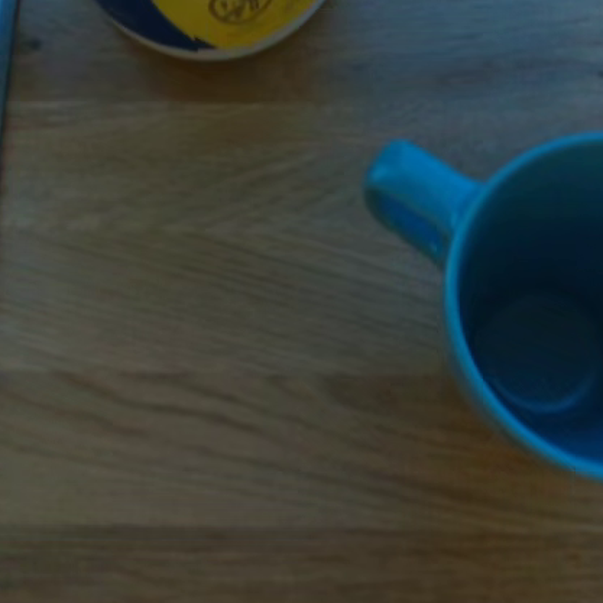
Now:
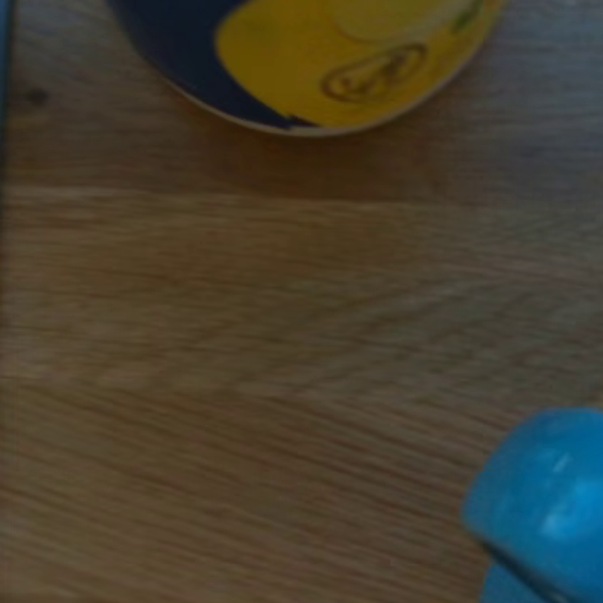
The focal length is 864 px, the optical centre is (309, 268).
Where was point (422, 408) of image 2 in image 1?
[287, 235]
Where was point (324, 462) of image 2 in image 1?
[220, 272]
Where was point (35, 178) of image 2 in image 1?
[30, 95]
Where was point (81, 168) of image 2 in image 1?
[60, 88]
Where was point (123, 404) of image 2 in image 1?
[85, 238]
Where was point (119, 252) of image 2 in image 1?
[84, 141]
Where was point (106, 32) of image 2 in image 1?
[79, 2]
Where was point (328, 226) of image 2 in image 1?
[225, 120]
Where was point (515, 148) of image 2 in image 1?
[349, 66]
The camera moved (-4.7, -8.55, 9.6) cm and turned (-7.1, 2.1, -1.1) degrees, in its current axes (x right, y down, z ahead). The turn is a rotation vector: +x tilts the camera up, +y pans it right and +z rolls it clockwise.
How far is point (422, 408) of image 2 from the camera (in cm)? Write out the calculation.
In image 1: (287, 235)
Lens distortion: small
Corrected for the turn = (287, 235) rotated by (7.1, -2.1, 1.1) degrees = (256, 126)
Shift in y = 126 - 408 = -282 px
Pixels from centre = 126 - 268 = -142 px
Depth = (focal length * move down - pixels from centre * move ahead) / shift = (864 * (-8.55) - (-142) * 9.6) / (-282) = (-7387.2 - (-1363.2)) / (-282) = -6024 / (-282) = 21.4 cm
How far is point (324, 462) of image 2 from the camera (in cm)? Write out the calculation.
In image 1: (220, 272)
Lens distortion: small
Corrected for the turn = (220, 272) rotated by (7.1, -2.1, 1.1) degrees = (188, 162)
Shift in y = 162 - 462 = -300 px
Pixels from centre = 162 - 268 = -106 px
Depth = (focal length * move down - pixels from centre * move ahead) / shift = (864 * (-8.55) - (-106) * 9.6) / (-300) = (-7387.2 - (-1017.6)) / (-300) = -6369.6 / (-300) = 21.2 cm
